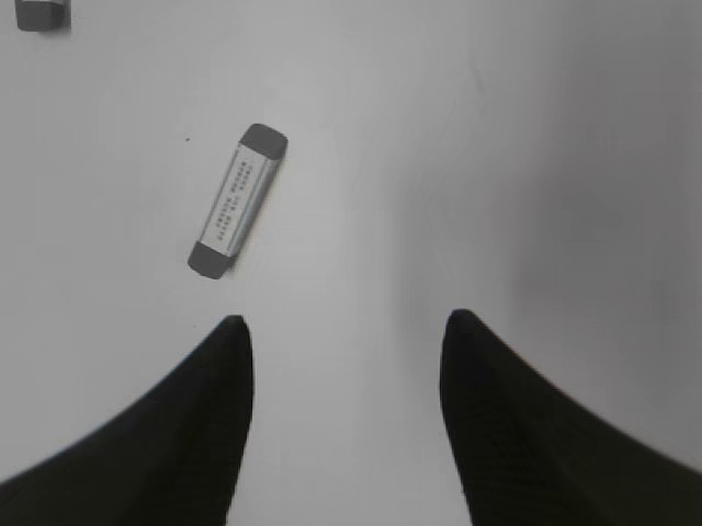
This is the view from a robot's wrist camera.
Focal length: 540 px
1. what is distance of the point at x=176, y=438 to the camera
7.4 cm
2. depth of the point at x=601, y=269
20.9 cm
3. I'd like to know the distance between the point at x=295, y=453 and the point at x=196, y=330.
7.1 cm
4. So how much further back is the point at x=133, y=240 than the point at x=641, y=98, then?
3.6 cm
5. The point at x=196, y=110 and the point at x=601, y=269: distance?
17.1 cm
